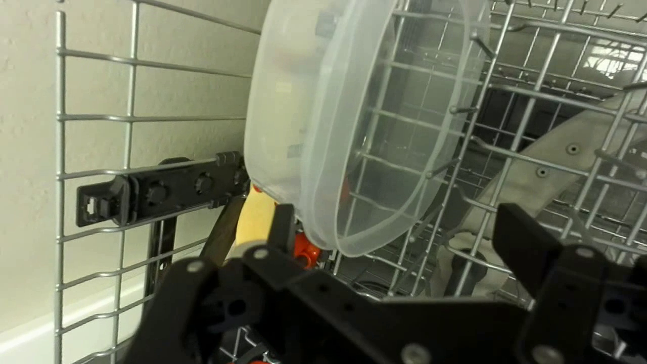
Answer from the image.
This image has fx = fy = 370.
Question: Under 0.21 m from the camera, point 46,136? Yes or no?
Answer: No

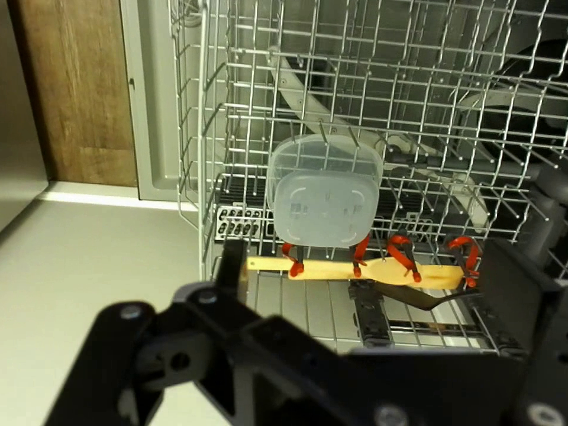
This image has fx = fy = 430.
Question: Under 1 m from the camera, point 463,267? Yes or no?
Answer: Yes

